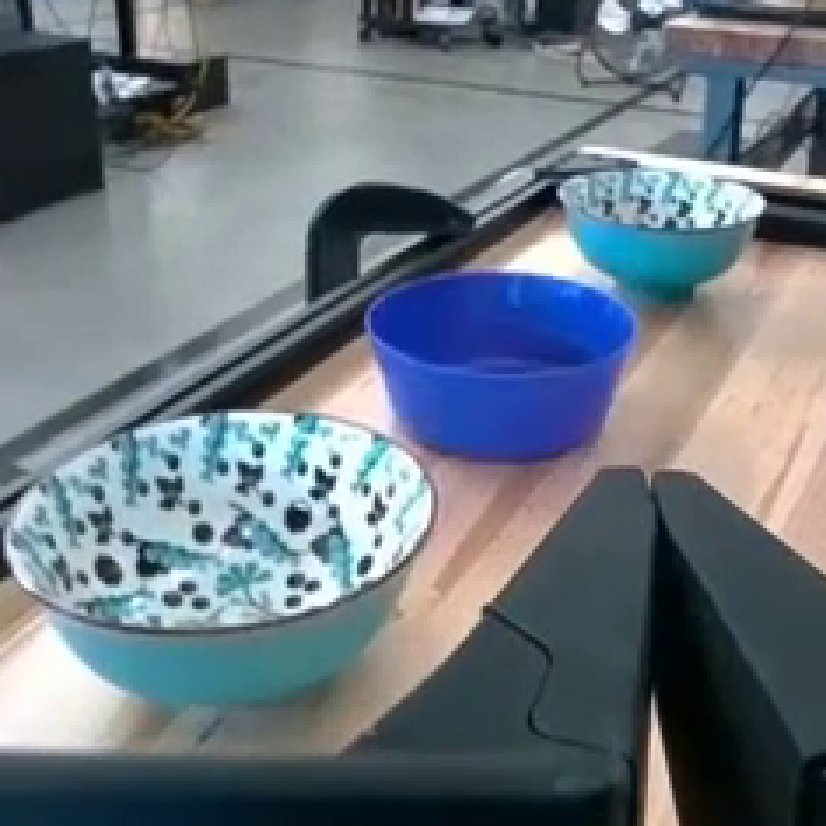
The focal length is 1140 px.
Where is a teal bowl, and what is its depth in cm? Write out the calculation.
Position in the image: (673, 232)
Edge pixels: (571, 221), (744, 246)
Size in the image = √((744 - 571)² + (246 - 221)²) = 175 px
Physical size ≈ 9.7 cm
Distance from the camera = focal length × physical size / size in the image = 1140 × 9.7 / 175 = 63.2 cm
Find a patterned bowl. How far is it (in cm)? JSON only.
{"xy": [215, 547], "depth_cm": 37.5}
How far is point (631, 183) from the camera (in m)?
0.714
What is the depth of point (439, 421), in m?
0.465
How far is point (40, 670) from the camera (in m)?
0.333
